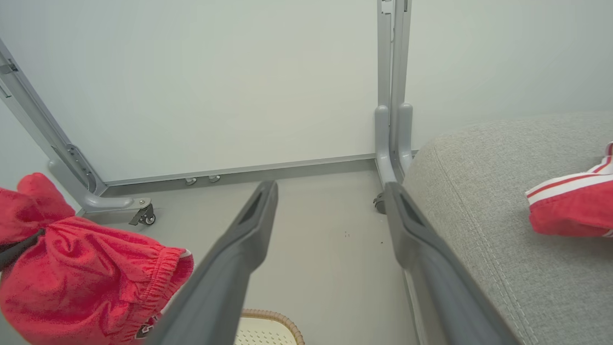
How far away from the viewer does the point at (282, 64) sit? 69.2 centimeters
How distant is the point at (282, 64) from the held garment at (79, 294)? 62.1 centimeters
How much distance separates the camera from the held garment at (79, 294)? 20.7 centimeters
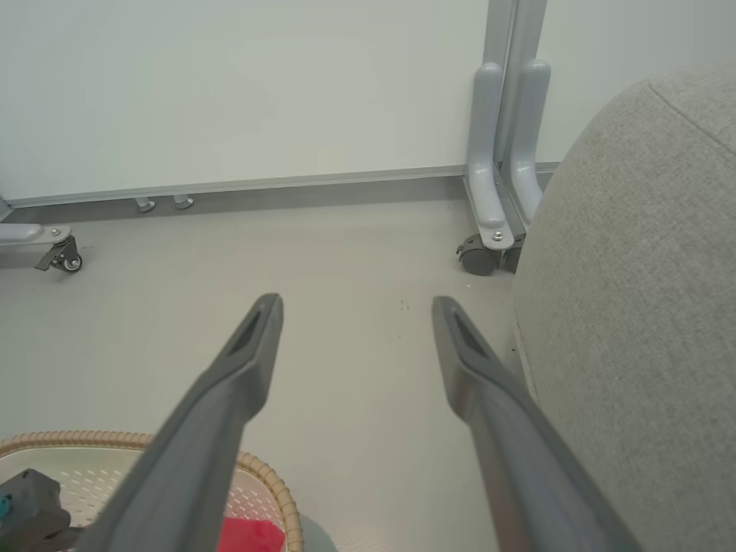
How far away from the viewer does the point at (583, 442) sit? 22.6 centimeters
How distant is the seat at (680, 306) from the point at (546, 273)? 13.0 centimeters
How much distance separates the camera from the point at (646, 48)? 52.6 centimeters
